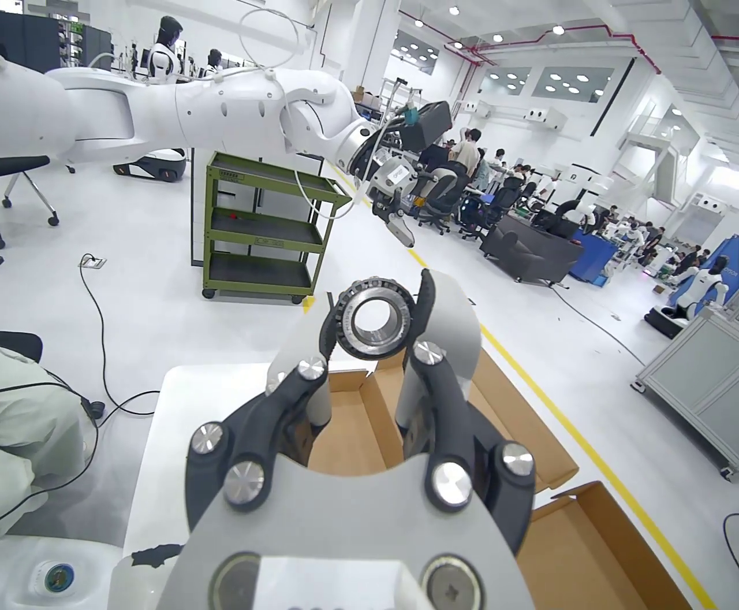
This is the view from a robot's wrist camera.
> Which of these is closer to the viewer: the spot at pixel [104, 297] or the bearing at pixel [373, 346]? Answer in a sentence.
Between the spot at pixel [104, 297] and the bearing at pixel [373, 346], the one closer to the camera is the bearing at pixel [373, 346].
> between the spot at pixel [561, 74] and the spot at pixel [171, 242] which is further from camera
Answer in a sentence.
Between the spot at pixel [171, 242] and the spot at pixel [561, 74], the one that lies farther from the camera is the spot at pixel [561, 74].
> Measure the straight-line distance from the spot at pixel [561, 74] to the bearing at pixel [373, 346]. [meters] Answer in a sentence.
Going straight from the spot at pixel [561, 74] to the bearing at pixel [373, 346] covers 7.15 metres.
